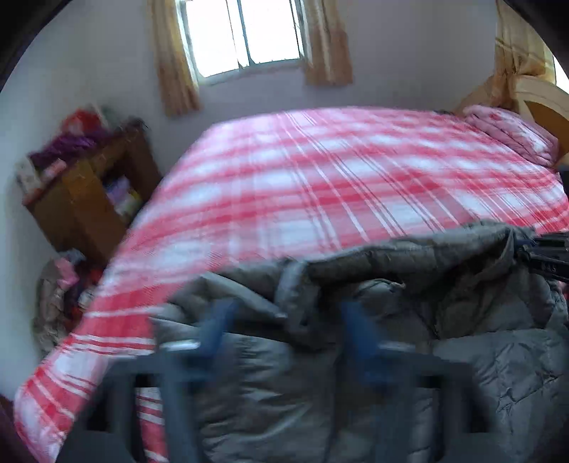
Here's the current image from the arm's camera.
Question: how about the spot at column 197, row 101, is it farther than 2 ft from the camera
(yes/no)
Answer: Yes.

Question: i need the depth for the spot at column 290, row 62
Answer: Estimated at 4 ft.

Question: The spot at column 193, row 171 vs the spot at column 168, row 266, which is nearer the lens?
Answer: Pretty sure it's the spot at column 168, row 266.

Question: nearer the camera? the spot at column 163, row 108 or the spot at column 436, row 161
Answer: The spot at column 436, row 161 is closer to the camera.

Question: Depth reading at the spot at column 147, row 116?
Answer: I'd say 5 ft.

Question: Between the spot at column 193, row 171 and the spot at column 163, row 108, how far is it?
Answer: Close to 5 ft.

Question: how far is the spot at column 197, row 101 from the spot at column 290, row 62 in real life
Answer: approx 3 ft

